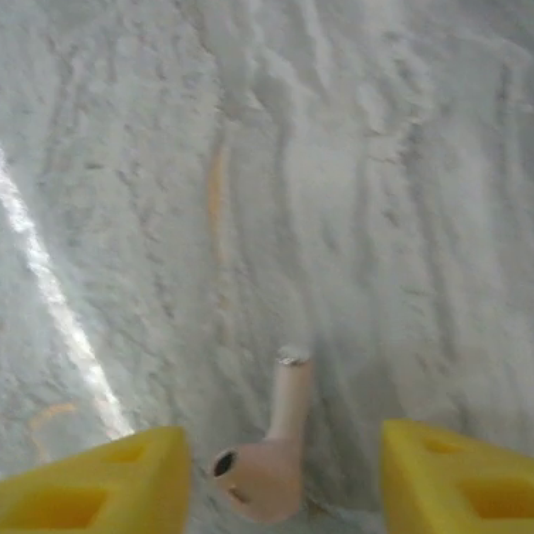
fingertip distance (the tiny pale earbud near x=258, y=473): 6 millimetres
